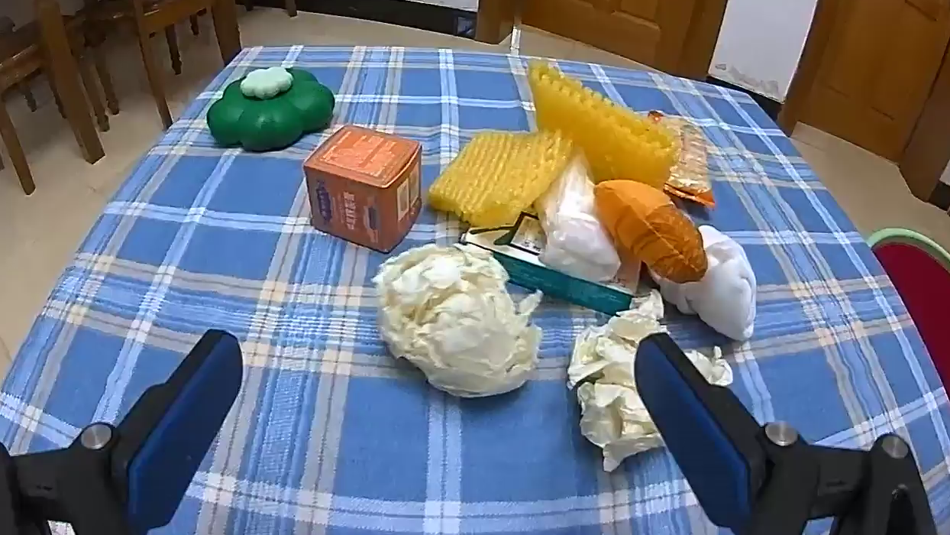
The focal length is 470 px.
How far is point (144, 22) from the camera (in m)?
1.094
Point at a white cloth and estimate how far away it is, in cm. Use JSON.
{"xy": [725, 280], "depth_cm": 17.8}
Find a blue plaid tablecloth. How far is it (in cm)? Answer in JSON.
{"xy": [332, 459], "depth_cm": 15.9}
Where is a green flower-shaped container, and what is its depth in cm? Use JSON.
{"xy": [271, 108], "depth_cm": 30.9}
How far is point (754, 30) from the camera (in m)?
1.419
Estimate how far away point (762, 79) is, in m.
1.507
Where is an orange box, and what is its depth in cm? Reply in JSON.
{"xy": [364, 184], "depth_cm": 22.2}
